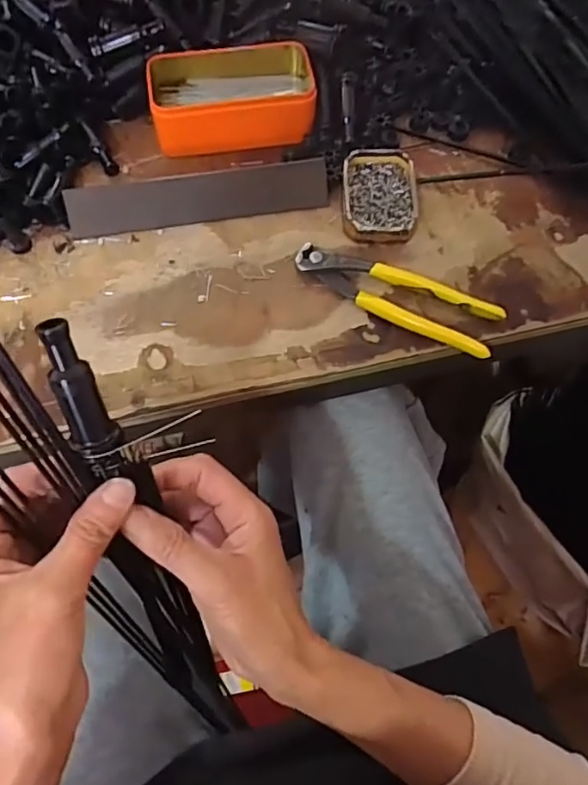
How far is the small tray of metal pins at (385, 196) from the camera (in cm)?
47.2
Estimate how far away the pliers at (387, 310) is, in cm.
43.6
